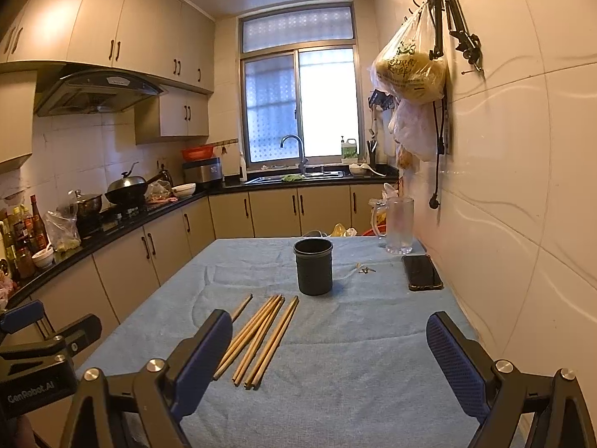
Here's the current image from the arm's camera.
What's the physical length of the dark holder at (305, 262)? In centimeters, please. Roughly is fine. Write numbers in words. thirteen centimetres
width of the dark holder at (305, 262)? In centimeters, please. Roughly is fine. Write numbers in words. seven centimetres
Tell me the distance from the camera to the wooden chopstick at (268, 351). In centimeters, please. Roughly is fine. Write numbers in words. thirty-eight centimetres
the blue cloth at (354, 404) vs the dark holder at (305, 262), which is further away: the dark holder
